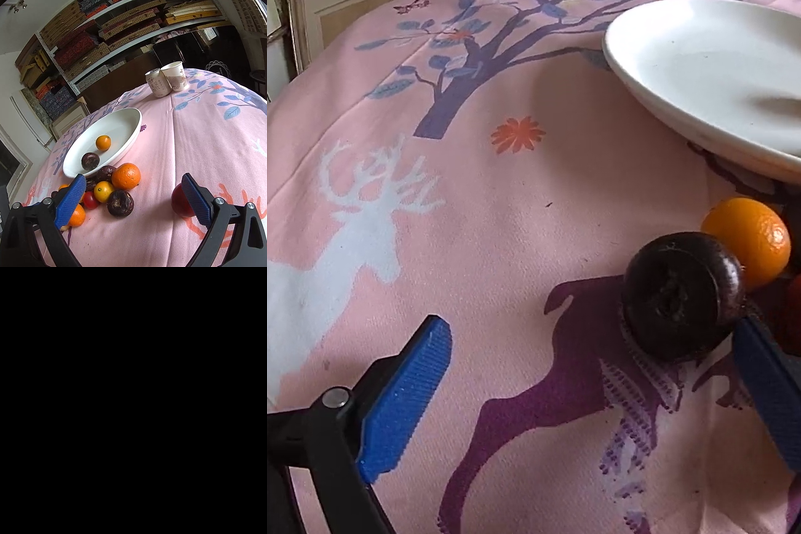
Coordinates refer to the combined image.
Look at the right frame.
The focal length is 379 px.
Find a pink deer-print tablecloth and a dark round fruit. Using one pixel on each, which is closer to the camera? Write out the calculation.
Pink deer-print tablecloth: pixel (472, 215), depth ≈ 17.5 cm
Dark round fruit: pixel (681, 298), depth ≈ 11.7 cm
Depths: 11.7 < 17.5
Closer: dark round fruit
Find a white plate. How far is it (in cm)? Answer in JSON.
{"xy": [657, 61], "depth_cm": 25.5}
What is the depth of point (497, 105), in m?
0.237
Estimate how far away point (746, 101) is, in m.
0.227
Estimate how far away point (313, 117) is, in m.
0.238
